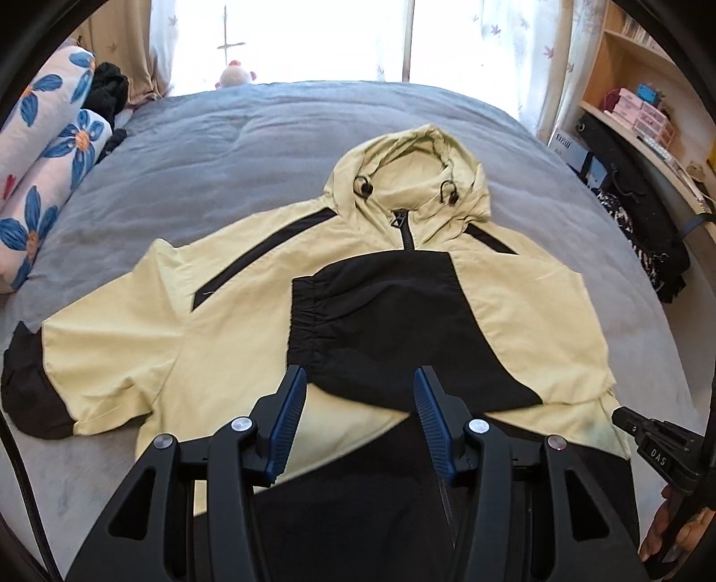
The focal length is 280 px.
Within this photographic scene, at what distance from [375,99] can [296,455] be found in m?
0.866

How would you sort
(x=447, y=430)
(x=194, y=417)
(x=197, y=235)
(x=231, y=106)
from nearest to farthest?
1. (x=447, y=430)
2. (x=194, y=417)
3. (x=197, y=235)
4. (x=231, y=106)

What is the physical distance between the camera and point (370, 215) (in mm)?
340

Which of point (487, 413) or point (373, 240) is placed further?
point (373, 240)

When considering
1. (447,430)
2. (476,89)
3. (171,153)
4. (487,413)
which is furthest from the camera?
(476,89)

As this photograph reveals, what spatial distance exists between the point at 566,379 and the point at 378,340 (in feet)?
0.737

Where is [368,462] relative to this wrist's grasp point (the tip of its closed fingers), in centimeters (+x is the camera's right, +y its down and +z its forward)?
(1.0, 9.0, 5.6)

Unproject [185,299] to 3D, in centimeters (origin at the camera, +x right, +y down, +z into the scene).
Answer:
(-17.5, -0.2, 24.4)

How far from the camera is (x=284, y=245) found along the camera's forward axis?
0.968 ft

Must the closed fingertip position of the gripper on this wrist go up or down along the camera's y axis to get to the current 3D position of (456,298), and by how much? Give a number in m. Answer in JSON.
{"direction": "up", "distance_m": 0.038}

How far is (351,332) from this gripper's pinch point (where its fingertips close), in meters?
0.121

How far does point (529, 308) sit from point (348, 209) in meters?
0.260

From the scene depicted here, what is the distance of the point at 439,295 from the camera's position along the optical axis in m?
0.273

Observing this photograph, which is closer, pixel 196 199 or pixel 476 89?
pixel 196 199

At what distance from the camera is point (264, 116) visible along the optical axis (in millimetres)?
538

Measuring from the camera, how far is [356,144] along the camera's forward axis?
46.6cm

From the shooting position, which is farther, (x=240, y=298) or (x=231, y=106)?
(x=231, y=106)

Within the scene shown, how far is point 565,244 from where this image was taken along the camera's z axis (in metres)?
0.386

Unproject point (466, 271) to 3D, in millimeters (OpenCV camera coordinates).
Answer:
(131, -36, 307)

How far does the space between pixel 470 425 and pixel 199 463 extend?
3.28 inches

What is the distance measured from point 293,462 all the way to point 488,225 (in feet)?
1.267

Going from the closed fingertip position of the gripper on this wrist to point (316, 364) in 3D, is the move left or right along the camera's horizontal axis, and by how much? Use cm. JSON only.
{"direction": "left", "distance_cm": 3.3}

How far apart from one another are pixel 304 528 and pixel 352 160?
0.441 m

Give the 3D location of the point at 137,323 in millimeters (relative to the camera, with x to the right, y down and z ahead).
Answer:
(-234, 24, 225)

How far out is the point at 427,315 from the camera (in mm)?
259

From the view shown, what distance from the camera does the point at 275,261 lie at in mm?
282

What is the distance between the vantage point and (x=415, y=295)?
0.894 ft
